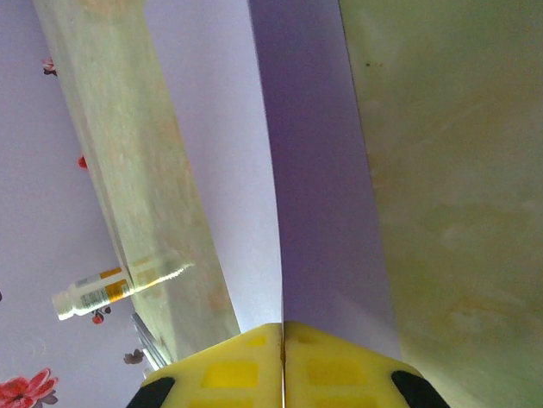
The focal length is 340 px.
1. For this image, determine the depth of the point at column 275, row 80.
I'd estimate 3.7 inches.
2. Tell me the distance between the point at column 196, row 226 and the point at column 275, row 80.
My estimate is 5.1 inches.
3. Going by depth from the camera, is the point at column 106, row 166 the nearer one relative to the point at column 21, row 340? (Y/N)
Y
